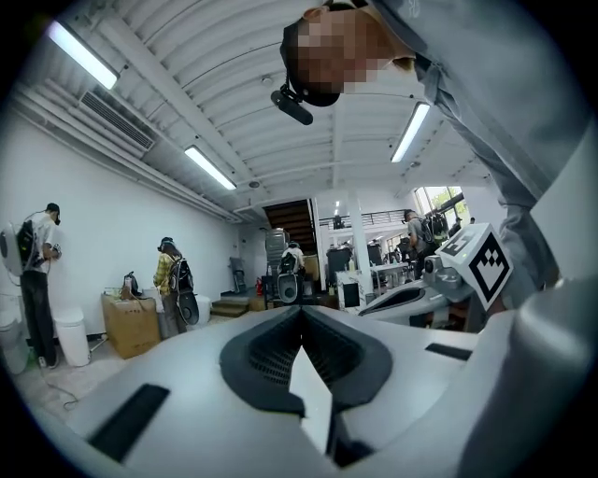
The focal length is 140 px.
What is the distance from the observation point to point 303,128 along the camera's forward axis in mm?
1779

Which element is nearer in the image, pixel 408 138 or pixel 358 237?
pixel 408 138

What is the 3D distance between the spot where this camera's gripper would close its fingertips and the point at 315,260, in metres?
3.047

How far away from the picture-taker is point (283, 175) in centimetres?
291.7

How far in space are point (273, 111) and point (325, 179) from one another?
1.988 metres

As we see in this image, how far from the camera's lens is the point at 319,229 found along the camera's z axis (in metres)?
3.467

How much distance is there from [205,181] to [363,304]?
4.021 metres

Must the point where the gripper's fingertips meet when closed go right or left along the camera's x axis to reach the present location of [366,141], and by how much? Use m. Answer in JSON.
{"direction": "right", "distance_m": 1.149}

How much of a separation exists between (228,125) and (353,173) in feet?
8.718

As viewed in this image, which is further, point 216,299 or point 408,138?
point 216,299

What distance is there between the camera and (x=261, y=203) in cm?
352.9

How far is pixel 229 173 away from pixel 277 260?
2238 mm

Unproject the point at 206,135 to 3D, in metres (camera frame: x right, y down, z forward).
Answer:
(-1.234, -1.366, 1.426)

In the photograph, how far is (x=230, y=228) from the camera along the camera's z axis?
433.6 cm

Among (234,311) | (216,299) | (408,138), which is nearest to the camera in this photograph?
(408,138)

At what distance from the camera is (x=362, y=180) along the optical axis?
3.207m

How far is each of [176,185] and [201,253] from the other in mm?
1683

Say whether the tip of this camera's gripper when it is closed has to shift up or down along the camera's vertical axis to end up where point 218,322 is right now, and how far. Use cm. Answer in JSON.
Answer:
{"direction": "down", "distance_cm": 158.6}

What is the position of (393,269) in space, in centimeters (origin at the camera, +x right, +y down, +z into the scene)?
(193.7, 64.4, 256.2)

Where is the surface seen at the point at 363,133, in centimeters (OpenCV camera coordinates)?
(104.5, -170.7, 187.5)

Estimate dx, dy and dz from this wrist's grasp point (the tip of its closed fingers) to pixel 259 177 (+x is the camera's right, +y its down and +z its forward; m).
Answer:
(-0.771, -1.194, 2.372)

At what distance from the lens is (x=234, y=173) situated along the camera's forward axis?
2.556 meters

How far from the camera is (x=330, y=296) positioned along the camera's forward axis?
2874 millimetres

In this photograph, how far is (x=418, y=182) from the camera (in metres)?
3.004

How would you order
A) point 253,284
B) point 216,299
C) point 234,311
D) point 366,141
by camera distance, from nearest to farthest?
1. point 366,141
2. point 234,311
3. point 216,299
4. point 253,284

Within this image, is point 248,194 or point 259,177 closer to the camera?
point 259,177

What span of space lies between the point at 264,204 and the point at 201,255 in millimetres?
2056
